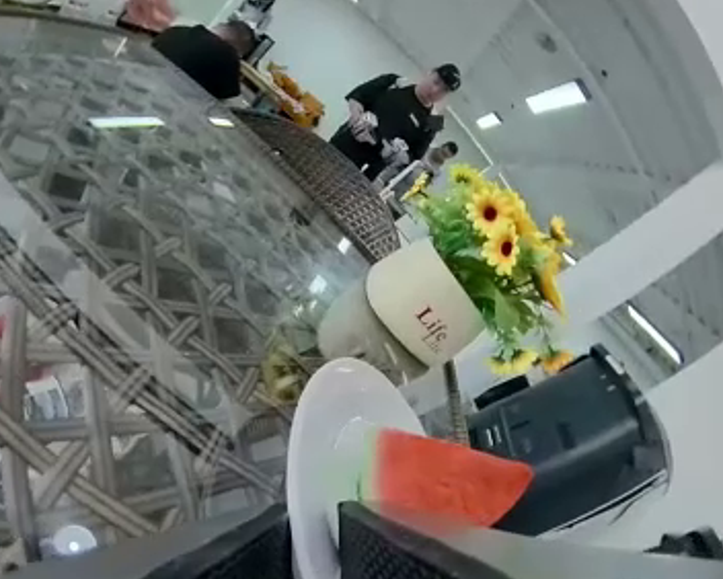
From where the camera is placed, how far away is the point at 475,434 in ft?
3.966

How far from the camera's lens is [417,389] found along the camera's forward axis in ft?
0.901

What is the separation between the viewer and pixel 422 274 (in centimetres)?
27.6

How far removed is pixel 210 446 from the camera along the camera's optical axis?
10.0cm

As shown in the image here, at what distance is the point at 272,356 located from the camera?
16.2 cm

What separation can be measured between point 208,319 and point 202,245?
5.7cm

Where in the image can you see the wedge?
(448,479)

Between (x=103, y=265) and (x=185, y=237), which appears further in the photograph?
(x=185, y=237)

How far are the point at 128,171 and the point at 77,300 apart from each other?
0.364ft

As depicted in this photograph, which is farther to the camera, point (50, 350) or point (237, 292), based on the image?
point (237, 292)

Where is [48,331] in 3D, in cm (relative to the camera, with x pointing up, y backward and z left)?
(-0.9, -7.5, 10.8)

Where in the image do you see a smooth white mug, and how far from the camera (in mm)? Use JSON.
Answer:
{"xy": [428, 311], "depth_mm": 273}

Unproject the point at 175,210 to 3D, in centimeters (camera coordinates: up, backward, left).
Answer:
(5.4, -17.4, 11.4)

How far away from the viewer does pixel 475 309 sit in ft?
0.900

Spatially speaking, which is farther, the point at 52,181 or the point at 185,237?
the point at 185,237

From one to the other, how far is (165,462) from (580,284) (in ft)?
5.509

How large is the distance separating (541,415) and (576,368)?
0.265m

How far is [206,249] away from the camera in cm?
17.5

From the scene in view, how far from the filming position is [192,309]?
0.453 ft
